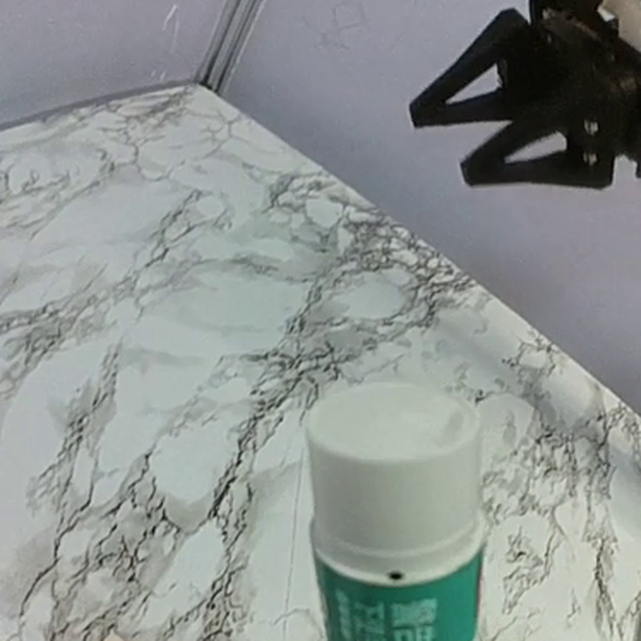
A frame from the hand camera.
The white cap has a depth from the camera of 5.2 centimetres.
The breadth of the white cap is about 1.6 centimetres.
